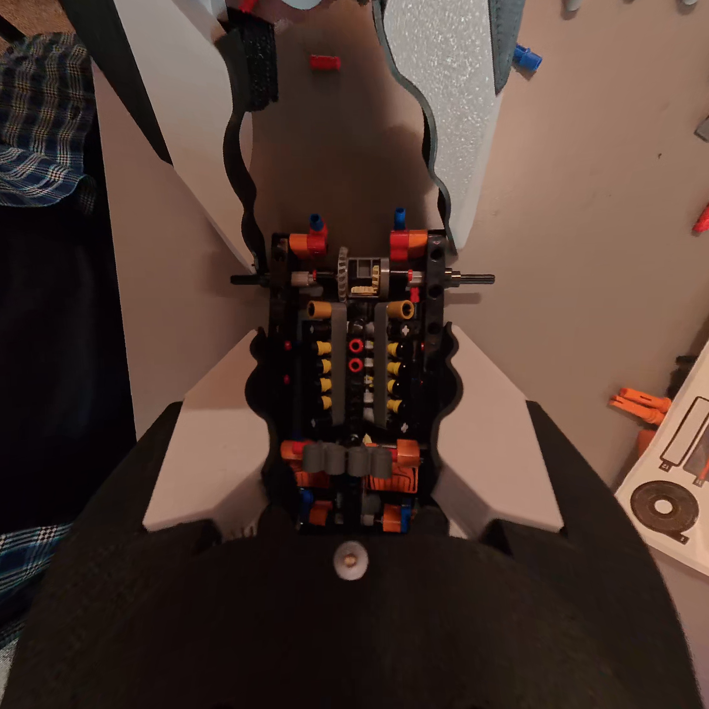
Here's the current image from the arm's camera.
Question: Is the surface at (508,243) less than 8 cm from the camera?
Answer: No

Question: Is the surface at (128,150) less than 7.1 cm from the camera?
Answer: No

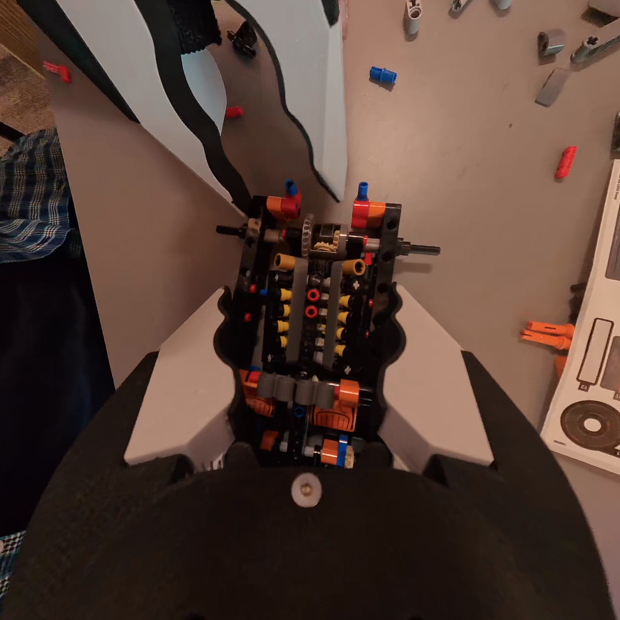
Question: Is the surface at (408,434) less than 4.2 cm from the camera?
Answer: No

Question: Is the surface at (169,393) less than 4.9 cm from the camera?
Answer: No

